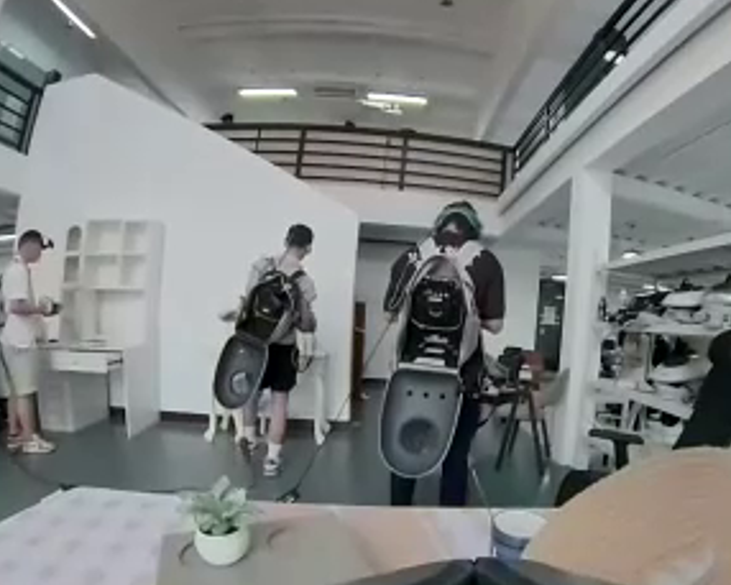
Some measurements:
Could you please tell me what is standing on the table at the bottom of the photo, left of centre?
A small potted plant
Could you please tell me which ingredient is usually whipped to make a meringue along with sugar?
Egg whites
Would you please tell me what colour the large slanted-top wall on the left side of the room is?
White
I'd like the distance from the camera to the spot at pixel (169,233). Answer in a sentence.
The spot at pixel (169,233) lies at roughly 380 centimeters from the camera.
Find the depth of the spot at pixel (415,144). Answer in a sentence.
From the viewpoint of this photo, the spot at pixel (415,144) is 541 centimeters away.
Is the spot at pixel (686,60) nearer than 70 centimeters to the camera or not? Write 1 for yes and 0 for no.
0
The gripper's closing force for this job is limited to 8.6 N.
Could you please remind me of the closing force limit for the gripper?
8.6 N
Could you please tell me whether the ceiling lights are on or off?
On
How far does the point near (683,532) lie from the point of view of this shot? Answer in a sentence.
The point near (683,532) has a depth from the camera of 16 centimeters.
